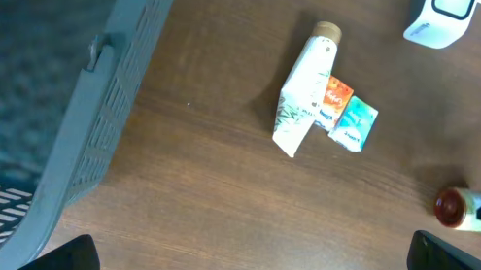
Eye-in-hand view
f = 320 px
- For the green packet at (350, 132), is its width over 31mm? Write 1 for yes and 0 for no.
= 1
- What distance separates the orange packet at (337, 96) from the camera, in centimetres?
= 49
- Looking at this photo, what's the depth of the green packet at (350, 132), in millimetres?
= 488
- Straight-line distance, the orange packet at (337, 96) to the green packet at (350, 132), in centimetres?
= 6
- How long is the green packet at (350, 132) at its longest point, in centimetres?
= 8
